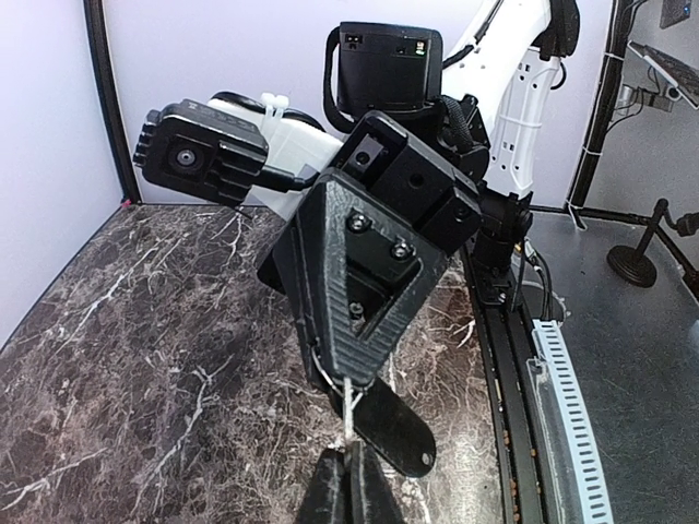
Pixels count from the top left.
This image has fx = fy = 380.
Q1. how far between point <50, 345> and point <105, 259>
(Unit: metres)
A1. 0.206 m

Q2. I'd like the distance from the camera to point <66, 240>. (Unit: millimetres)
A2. 603 mm

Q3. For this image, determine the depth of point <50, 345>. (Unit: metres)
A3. 0.431 m

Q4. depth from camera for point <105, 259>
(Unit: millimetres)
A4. 591 mm

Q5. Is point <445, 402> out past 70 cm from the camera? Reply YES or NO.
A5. NO

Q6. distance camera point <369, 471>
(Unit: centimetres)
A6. 7.7 cm

